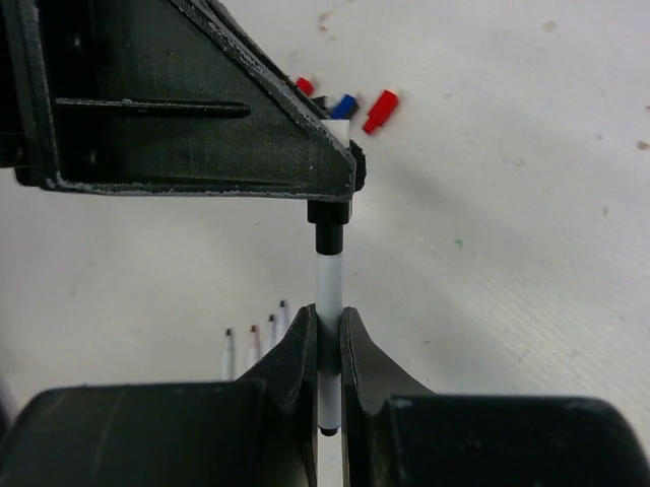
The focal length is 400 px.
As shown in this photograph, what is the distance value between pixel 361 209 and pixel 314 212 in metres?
0.183

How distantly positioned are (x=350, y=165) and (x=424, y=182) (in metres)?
0.193

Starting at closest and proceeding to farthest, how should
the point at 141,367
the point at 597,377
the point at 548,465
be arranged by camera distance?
the point at 548,465, the point at 597,377, the point at 141,367

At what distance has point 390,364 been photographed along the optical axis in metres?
0.091

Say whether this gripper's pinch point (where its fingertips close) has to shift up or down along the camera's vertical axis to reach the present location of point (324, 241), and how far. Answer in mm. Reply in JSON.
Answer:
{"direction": "up", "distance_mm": 20}

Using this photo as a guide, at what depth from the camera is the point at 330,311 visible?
0.129 meters

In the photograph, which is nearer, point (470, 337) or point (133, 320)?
point (470, 337)

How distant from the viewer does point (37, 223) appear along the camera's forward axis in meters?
0.427

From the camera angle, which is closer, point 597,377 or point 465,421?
point 465,421

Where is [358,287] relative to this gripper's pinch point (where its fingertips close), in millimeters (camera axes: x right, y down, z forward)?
(19, 9, 138)

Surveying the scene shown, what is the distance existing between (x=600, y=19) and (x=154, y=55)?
303 millimetres

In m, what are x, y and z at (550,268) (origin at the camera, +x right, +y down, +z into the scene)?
(0.136, 0.012, 0.248)

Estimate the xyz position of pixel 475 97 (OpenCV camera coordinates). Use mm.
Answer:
(103, -110, 288)

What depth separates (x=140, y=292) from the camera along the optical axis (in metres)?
0.355

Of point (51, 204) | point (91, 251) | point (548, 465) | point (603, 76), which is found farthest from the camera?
point (51, 204)

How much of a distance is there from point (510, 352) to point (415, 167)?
14.1 cm

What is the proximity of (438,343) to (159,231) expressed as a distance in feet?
0.854

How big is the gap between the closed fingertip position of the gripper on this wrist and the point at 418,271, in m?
0.140

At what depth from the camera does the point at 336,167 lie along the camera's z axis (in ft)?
0.350

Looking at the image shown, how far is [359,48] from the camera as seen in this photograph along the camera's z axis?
331 millimetres

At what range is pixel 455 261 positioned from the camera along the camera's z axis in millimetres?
269

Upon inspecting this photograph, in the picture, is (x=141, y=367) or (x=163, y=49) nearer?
(x=163, y=49)

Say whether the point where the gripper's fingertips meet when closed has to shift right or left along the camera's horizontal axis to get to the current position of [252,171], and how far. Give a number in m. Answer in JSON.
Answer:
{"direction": "left", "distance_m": 0.021}

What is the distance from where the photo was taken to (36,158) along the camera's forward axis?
0.328 feet

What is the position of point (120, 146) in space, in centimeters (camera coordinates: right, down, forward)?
(-5.9, -2.9, 11.0)

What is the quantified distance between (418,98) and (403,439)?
30.7cm

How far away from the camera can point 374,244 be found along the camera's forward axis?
29.0cm
